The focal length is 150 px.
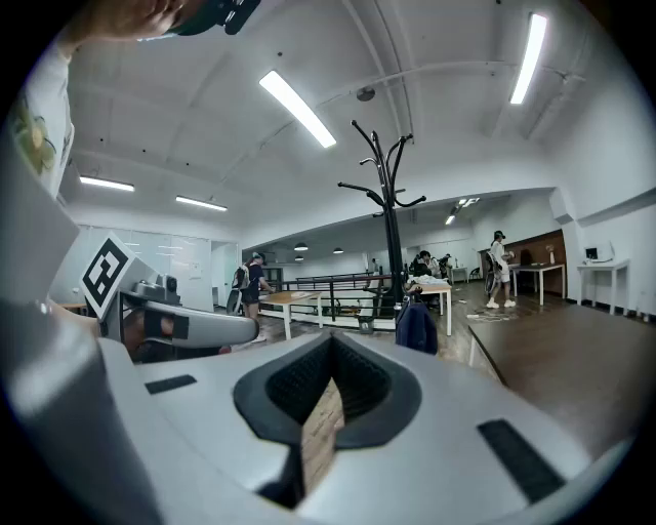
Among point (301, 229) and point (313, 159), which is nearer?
point (313, 159)

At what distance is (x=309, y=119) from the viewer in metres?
1.380

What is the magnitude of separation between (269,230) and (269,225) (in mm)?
144

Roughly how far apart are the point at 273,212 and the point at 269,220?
26.2 centimetres

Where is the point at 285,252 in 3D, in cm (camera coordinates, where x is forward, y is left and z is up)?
(501.8, 149.3, 22.0)

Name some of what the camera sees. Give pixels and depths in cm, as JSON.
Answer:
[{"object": "stand", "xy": [391, 227], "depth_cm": 54.2}]

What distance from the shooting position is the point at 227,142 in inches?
78.29

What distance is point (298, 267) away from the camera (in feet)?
16.231

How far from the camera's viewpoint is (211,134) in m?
1.736

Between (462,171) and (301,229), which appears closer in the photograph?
(462,171)

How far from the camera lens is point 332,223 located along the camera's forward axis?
3121 mm

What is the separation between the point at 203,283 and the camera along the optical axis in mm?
3628

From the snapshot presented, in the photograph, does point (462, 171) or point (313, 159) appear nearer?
point (462, 171)

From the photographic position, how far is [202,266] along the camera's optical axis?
3677 mm

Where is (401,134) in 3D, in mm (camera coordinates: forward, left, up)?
(2116, -1230, 2163)

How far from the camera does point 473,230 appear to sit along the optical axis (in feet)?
13.338

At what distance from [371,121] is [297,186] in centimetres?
218.5

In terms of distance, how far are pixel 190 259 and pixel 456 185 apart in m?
6.216
